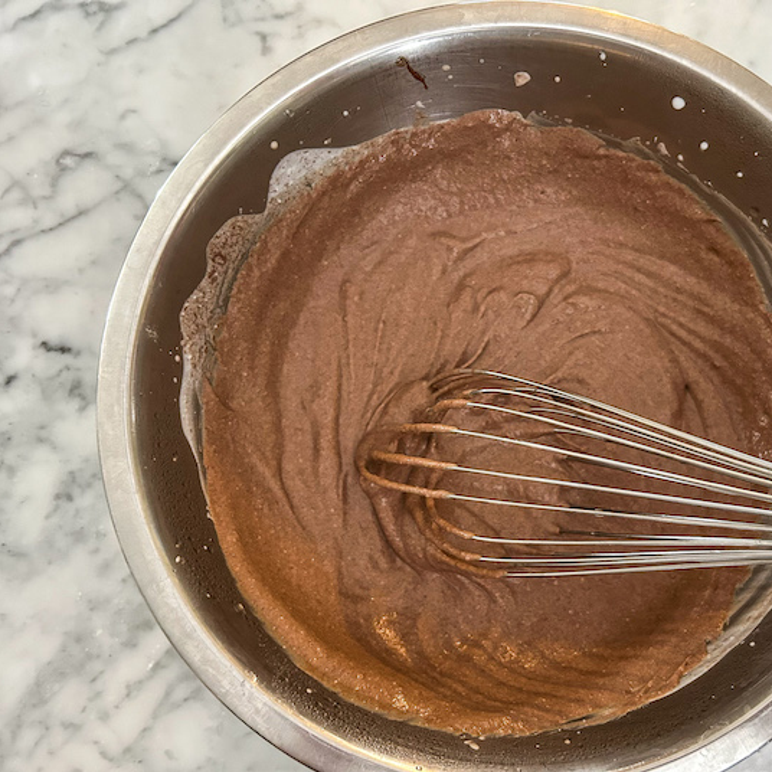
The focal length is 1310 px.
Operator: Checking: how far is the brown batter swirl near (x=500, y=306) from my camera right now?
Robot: Somewhere near 0.410 metres.
